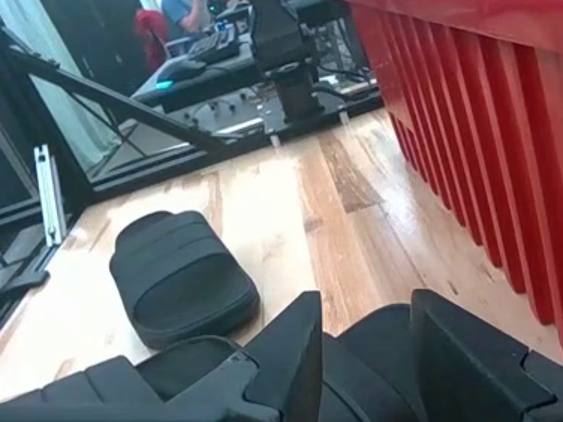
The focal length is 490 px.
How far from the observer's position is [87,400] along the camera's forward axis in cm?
27.7

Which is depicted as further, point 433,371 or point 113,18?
point 113,18

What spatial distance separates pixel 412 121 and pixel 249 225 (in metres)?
0.209

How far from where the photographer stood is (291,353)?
0.072 meters

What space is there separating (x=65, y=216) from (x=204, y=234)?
0.388m

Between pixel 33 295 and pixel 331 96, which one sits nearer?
pixel 33 295

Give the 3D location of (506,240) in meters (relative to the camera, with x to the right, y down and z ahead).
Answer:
(0.137, 0.018, 0.283)

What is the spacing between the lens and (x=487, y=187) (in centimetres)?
27.3

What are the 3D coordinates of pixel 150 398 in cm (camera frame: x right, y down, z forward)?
(-7.1, 10.2, 26.8)

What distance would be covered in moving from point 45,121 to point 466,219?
23.77 inches

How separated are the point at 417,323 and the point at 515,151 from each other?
0.149 m

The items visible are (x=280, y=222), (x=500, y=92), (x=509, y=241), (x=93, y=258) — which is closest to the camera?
(x=500, y=92)

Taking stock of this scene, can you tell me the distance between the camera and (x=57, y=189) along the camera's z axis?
28.51 inches

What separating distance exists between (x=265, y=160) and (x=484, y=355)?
25.03 inches

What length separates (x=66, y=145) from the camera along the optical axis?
0.737m

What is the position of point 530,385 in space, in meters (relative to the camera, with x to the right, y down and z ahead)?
(0.033, 0.023, 0.060)

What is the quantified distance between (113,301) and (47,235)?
26.0 centimetres

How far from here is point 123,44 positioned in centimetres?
361.2

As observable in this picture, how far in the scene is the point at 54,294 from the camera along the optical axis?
0.540 m

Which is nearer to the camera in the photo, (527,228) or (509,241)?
(527,228)

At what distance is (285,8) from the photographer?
2.131 feet

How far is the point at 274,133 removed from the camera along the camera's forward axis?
2.393 feet

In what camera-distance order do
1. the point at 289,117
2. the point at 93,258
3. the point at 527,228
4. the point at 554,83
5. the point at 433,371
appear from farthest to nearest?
the point at 289,117 → the point at 93,258 → the point at 527,228 → the point at 554,83 → the point at 433,371
